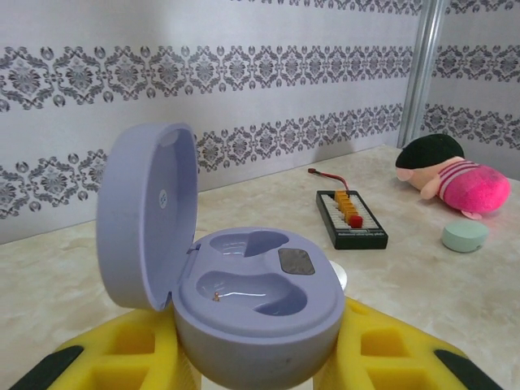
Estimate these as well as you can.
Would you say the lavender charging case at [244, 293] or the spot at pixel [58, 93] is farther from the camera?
the spot at pixel [58, 93]
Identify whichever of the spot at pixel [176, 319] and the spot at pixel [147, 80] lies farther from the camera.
the spot at pixel [147, 80]
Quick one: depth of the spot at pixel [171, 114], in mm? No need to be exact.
494 mm
